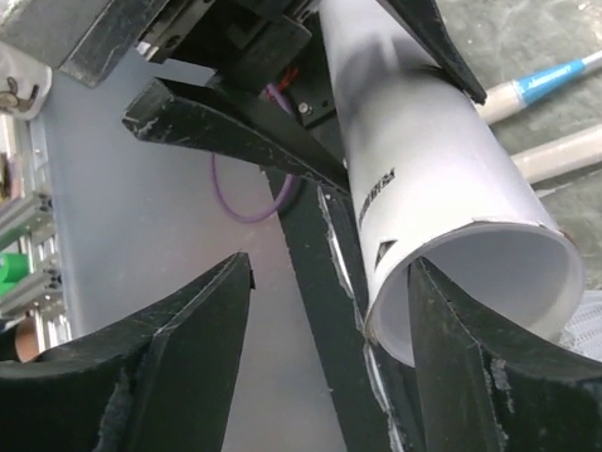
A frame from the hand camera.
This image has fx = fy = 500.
How much more remote from the camera is the surface at column 539, row 66 than the surface at column 403, row 208, in centimeters? -> around 22.3 cm
Work out how far the surface at column 471, row 173 is from the camera's viewpoint. (in centimeters) -> around 14.9 cm
Where along the depth axis is the surface at column 600, row 73, counting from the camera, in centimeters? -> around 35.0 cm
Give me the direct distance from the surface at column 144, row 297 to the surface at column 491, row 339. (in centimeters) -> around 58.6 cm
Distance from camera: which is greater, the surface at column 144, row 297 or the surface at column 398, row 340? -> the surface at column 144, row 297
I need to know if the surface at column 491, row 339 is closer than 4 cm to the camera. -> no
How far would I have to move to get from the surface at column 403, row 208 to the surface at column 539, row 66 in a straight line, in centimeters? -> around 30.1 cm
